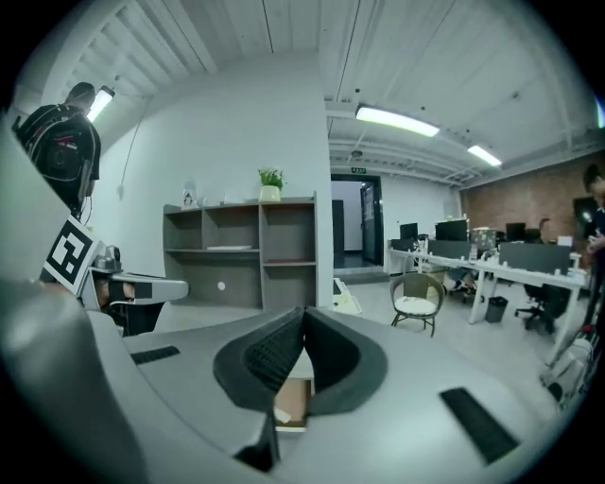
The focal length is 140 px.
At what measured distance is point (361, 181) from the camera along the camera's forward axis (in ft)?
10.91

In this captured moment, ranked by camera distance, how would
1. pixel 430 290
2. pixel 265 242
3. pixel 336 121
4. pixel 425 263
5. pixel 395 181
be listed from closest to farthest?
pixel 265 242 < pixel 430 290 < pixel 336 121 < pixel 425 263 < pixel 395 181

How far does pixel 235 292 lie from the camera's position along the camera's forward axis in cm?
74.4

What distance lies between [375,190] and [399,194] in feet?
2.10

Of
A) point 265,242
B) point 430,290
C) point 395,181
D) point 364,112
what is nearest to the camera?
point 265,242

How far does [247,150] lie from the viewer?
72.6 cm

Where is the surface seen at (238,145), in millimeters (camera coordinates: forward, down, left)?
(724, -569, 391)

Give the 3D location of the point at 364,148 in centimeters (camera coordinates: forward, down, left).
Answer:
(223.4, -165.4, -110.6)

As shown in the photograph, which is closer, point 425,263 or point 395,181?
point 425,263

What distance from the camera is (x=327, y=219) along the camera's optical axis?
73.6 centimetres

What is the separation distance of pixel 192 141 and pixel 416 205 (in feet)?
14.66

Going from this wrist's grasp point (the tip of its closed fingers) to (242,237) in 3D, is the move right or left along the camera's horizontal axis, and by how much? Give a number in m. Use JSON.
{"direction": "left", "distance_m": 0.325}

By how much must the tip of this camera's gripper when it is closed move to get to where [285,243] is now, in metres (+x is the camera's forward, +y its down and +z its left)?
(0.630, -0.033, 0.085)

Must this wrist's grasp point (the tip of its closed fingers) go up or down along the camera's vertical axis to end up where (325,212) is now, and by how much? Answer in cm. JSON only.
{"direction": "up", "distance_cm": 19.7}

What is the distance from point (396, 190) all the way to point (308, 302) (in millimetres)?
3744

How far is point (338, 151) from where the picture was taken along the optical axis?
2.55 metres

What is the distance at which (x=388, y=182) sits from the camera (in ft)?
10.45

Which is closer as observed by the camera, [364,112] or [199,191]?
[199,191]

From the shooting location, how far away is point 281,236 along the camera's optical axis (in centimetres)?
73.6

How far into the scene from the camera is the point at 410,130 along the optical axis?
168.7 centimetres

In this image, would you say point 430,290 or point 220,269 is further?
point 430,290

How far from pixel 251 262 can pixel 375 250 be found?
3.42 meters

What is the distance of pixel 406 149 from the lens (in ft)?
6.92

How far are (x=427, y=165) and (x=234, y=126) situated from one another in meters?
4.16

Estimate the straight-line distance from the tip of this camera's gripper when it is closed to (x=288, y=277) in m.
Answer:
0.66

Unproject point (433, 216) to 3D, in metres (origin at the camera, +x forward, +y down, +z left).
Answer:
(3.123, -0.626, -3.585)

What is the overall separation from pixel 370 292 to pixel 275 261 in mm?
2468
